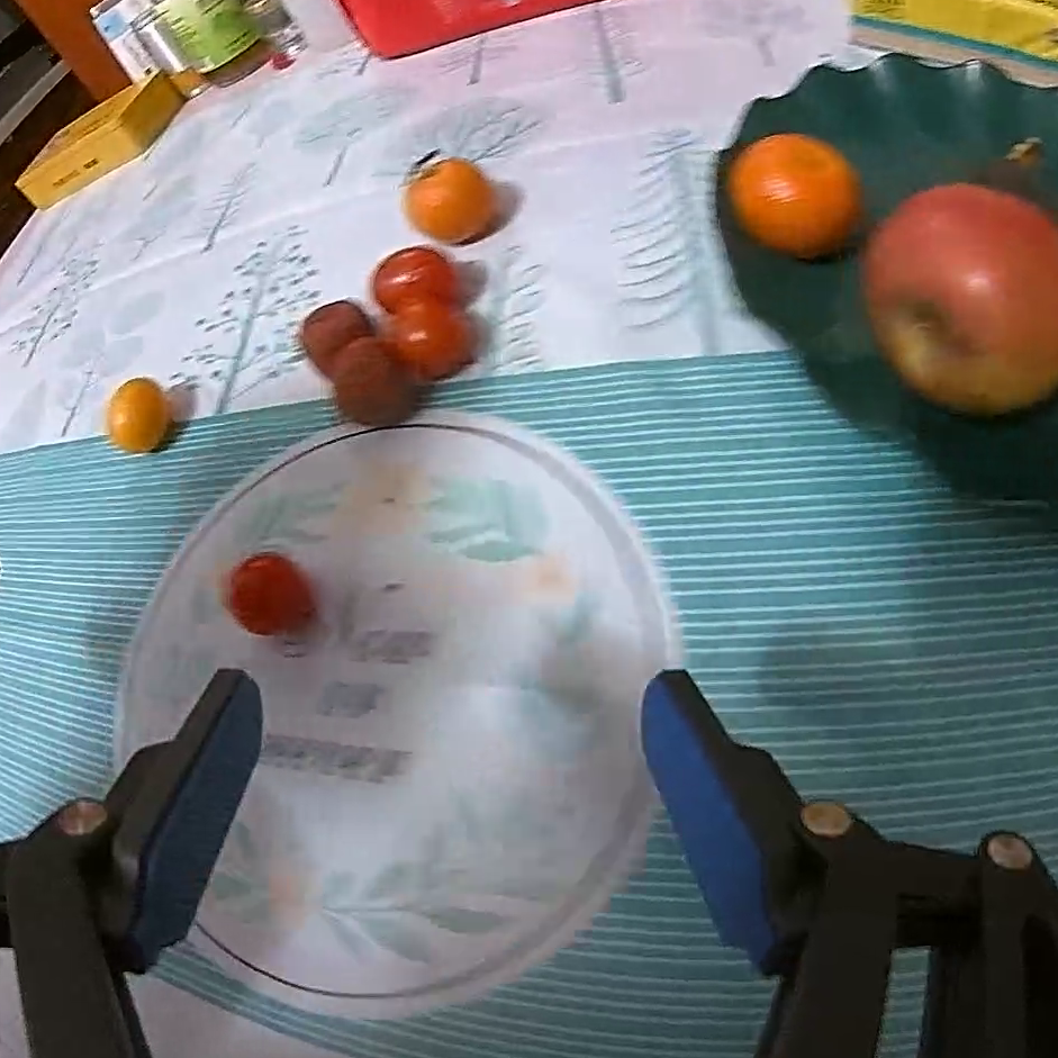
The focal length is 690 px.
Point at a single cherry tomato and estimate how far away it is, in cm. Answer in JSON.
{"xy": [269, 594], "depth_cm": 21.1}
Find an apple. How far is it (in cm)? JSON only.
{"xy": [978, 298], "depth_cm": 12.6}
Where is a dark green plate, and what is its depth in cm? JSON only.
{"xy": [898, 97], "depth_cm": 21.8}
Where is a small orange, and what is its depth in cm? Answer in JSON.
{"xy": [137, 414], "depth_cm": 28.3}
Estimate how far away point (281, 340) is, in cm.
30.3
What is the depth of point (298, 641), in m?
0.221
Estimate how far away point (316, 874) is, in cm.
17.9
